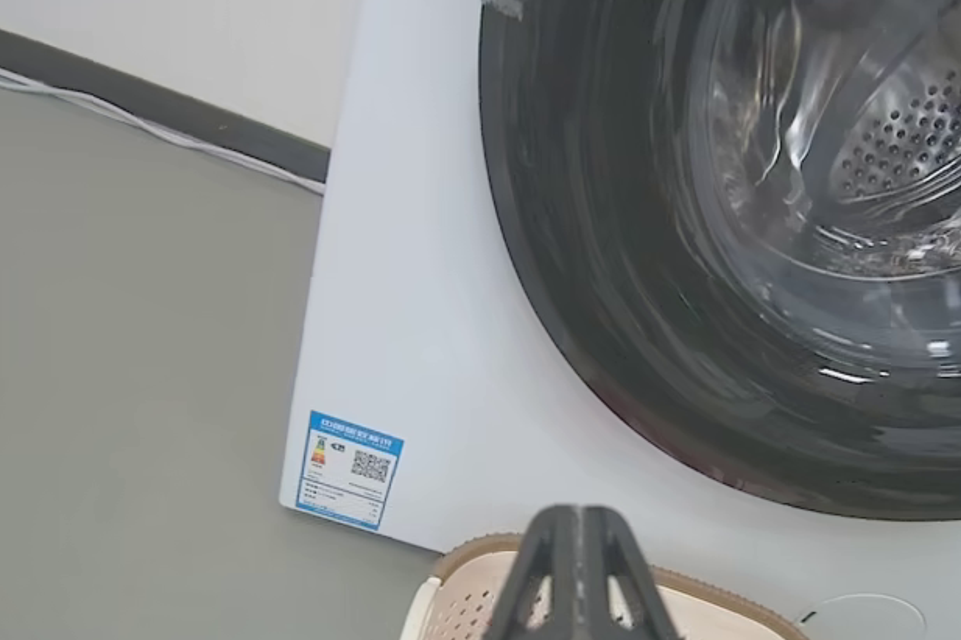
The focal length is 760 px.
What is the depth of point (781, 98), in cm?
41.2
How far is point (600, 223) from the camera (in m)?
0.413
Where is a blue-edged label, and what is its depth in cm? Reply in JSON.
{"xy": [352, 452], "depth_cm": 56.1}
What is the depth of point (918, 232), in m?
0.459
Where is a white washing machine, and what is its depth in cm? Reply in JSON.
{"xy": [893, 192], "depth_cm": 44.8}
